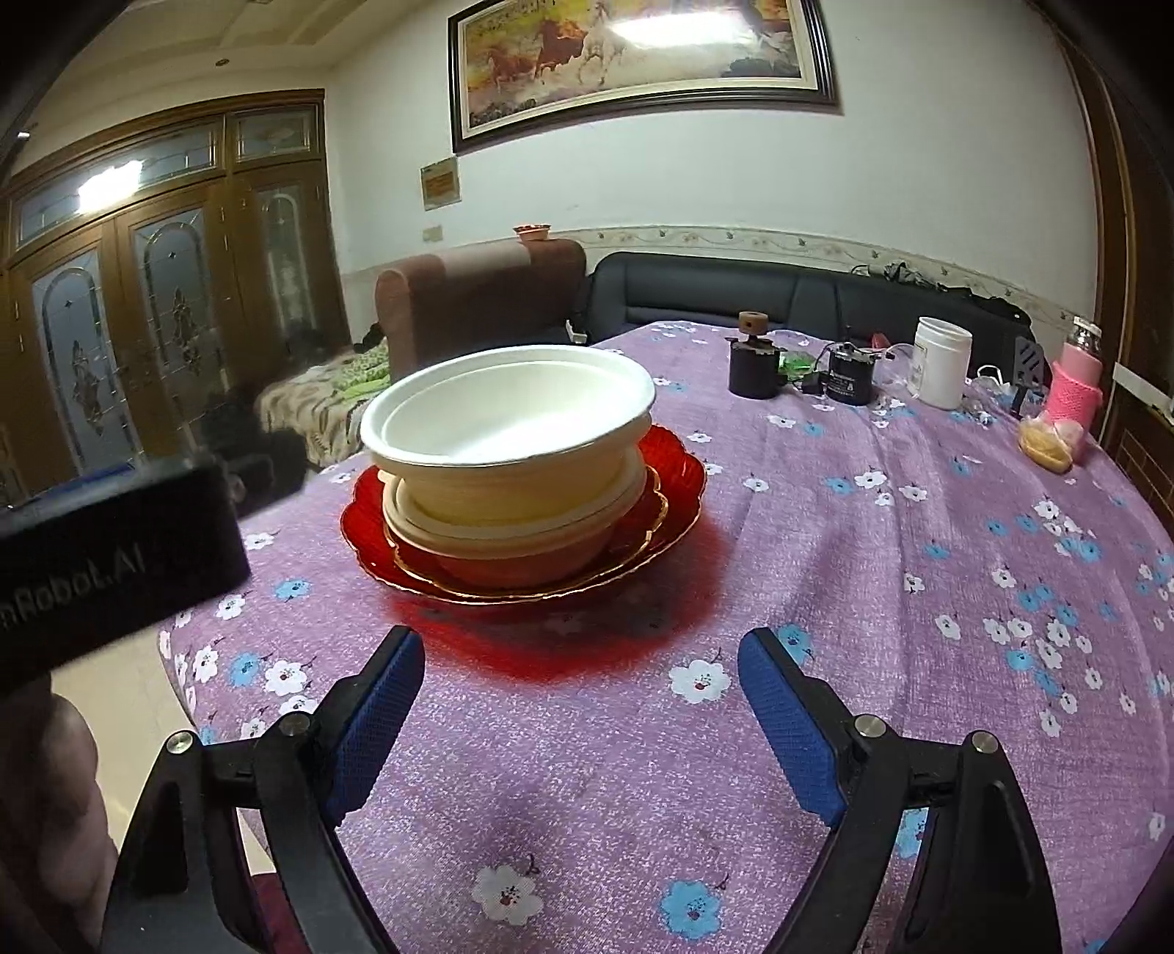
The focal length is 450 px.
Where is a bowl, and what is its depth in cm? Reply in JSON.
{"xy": [503, 435], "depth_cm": 28.4}
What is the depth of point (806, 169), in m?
1.203
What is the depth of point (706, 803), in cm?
13.5
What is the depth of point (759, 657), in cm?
9.7
